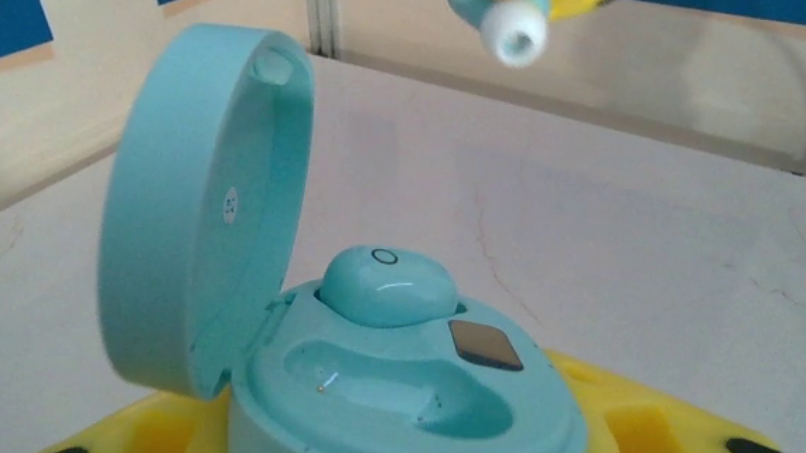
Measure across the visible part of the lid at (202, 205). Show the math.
Actual span ≈ 3.8 cm
Opposite edges: (164, 388), (240, 27)
Span in the image = √((240 - 164)² + (388 - 27)²) = 369 px
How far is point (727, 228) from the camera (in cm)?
48.8
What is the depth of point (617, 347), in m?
0.38
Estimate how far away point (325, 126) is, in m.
0.65
